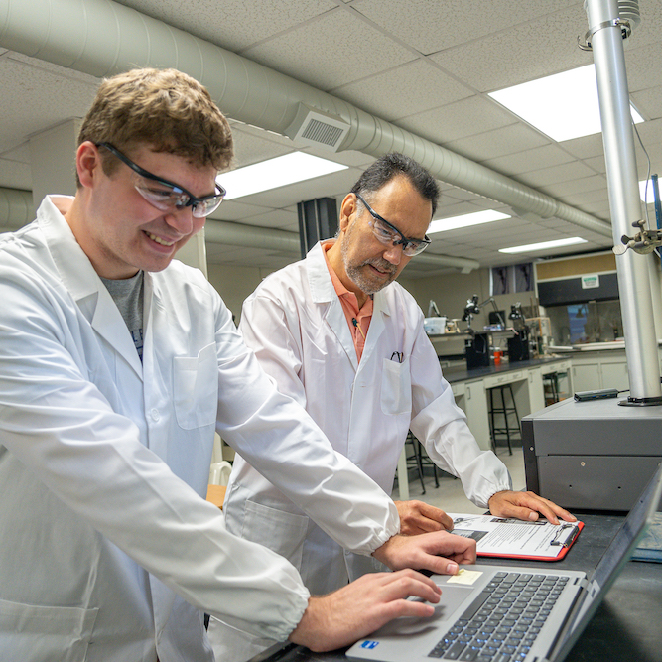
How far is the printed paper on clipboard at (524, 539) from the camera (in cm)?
109.1
